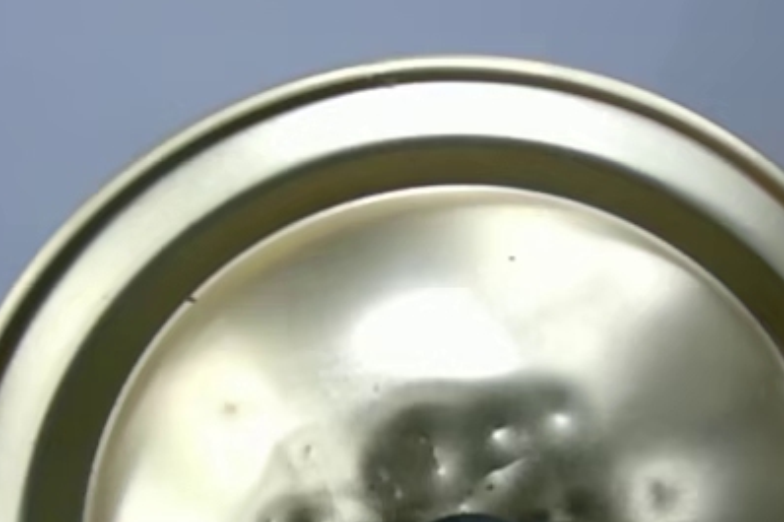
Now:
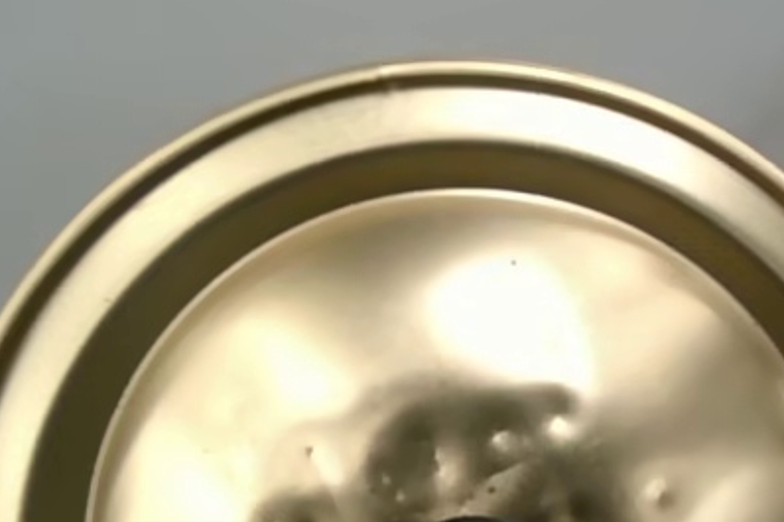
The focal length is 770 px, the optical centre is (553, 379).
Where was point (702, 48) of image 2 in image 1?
out of view
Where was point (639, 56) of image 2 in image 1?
out of view
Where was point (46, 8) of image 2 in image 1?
out of view
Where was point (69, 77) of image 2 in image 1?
out of view
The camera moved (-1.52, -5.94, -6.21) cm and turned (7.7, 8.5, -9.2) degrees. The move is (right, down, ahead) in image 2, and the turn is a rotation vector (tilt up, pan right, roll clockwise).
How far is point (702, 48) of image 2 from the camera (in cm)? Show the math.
Match in image 1: out of view, so can't triangulate
Estimated depth ≈ 32.9 cm
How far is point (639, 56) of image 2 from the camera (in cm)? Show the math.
Match in image 1: out of view, so can't triangulate
Estimated depth ≈ 31.4 cm
